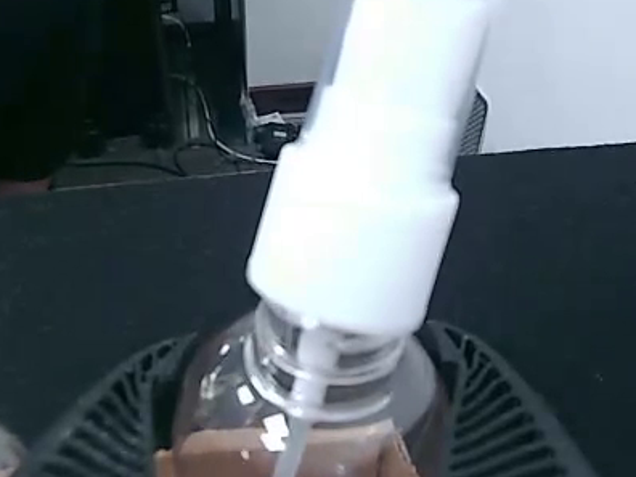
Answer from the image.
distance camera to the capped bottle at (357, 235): 9.8 cm.
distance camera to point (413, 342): 11.4 cm.
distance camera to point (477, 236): 28.3 cm.
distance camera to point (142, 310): 24.7 cm.
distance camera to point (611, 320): 25.1 cm.
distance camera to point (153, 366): 11.8 cm.
